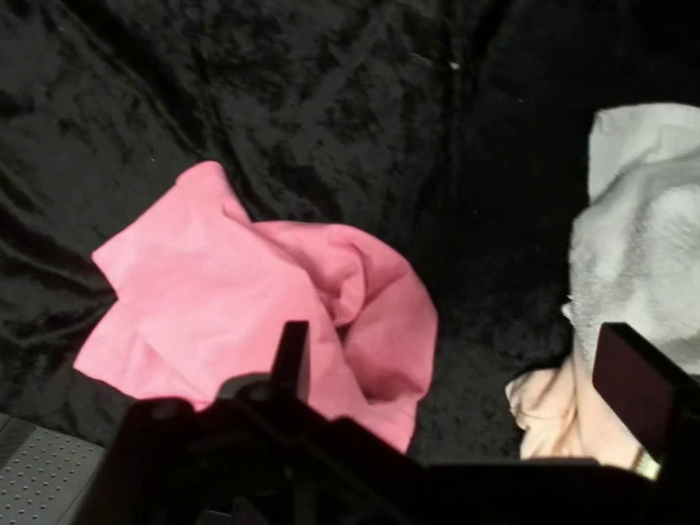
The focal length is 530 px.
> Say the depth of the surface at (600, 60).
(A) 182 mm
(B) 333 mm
B
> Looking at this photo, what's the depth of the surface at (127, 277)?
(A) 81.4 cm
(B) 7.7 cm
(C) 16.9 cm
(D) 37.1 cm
D
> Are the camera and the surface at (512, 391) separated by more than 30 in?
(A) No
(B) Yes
A
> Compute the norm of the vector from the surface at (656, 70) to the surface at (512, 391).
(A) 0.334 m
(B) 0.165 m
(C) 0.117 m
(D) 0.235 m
D
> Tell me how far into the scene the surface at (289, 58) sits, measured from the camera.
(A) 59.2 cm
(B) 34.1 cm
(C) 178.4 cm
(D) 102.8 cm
B
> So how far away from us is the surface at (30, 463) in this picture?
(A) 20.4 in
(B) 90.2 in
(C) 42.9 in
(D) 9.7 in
C
